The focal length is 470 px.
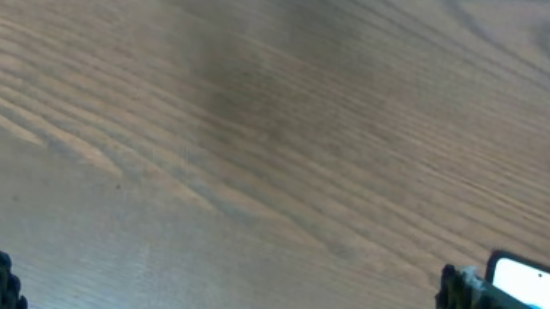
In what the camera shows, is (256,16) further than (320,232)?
Yes

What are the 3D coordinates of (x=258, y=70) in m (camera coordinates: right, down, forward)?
(-0.014, -0.067, 0.377)

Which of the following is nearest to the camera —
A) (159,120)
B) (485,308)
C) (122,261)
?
(485,308)

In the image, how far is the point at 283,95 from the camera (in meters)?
0.377

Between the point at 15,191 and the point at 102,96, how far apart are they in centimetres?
9.2

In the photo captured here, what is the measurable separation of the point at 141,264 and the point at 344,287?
0.484ft

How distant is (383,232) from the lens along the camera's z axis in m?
0.372

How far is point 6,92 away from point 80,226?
0.115 metres

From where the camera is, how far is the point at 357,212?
37.1cm

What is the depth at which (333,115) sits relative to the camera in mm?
383

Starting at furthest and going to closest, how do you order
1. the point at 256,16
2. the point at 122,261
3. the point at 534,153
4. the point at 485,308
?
the point at 534,153 → the point at 256,16 → the point at 122,261 → the point at 485,308

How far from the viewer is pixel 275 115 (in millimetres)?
373

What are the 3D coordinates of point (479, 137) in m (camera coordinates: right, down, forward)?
(0.168, -0.014, 0.406)

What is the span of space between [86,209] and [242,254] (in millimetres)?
116

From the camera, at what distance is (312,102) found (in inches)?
15.02

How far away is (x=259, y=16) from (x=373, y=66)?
10.3 centimetres

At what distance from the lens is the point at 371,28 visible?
1.335 ft

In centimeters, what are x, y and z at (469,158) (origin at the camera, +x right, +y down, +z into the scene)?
(15.7, 0.2, 40.0)

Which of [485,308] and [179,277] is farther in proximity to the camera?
[179,277]

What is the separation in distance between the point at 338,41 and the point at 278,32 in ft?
0.167

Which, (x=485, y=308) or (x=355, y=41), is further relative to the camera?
(x=355, y=41)

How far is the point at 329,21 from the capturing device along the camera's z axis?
15.74 inches

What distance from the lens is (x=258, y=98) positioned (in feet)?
1.221
